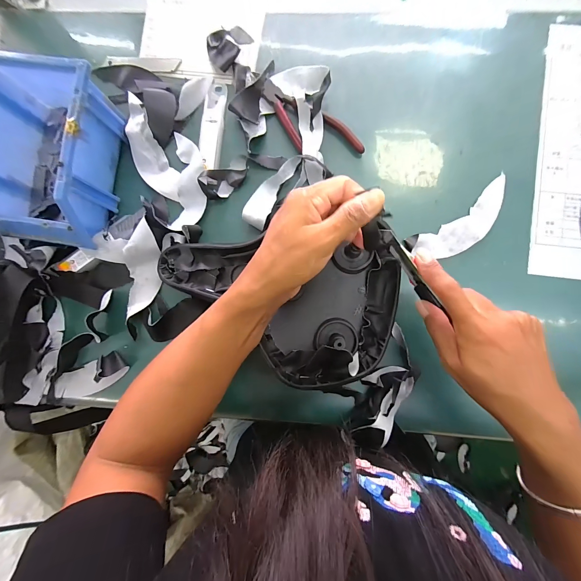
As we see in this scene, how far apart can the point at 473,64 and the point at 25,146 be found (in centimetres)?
54.6

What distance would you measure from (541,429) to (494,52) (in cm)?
40.9

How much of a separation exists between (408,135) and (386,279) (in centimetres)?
18.2

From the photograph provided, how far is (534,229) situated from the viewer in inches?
12.32

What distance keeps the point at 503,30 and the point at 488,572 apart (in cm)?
51.2

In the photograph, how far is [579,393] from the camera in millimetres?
308

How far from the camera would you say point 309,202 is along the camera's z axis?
0.655 feet

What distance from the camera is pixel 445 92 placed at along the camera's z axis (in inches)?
12.76

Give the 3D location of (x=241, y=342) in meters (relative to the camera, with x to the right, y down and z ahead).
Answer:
(-0.040, 0.043, 0.225)

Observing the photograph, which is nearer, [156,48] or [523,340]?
[523,340]

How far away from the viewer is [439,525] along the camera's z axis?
15.8 cm

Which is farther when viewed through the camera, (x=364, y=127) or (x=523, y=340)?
(x=364, y=127)

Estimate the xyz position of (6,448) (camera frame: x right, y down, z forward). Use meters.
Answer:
(-0.639, 0.356, 0.614)

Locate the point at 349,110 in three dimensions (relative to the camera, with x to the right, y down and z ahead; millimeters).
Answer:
(72, -217, 330)

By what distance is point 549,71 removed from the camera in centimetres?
31.9

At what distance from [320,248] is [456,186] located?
232mm

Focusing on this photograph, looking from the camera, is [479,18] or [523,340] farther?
[479,18]

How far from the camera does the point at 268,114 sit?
0.33 meters

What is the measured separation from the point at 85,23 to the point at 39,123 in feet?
0.65

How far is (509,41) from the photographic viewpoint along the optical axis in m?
0.32

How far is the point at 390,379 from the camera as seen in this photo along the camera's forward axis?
295mm
